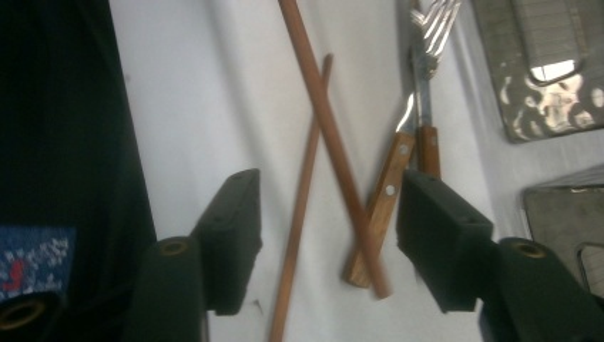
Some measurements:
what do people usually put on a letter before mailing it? a stamp
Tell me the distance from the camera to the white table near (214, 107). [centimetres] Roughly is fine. 18cm
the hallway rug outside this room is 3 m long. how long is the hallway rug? 3 m
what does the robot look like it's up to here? it seems to be reaching down to pick up utensils.
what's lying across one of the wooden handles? a thin brown stick
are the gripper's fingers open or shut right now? they're open
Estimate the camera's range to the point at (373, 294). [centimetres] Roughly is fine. 19cm
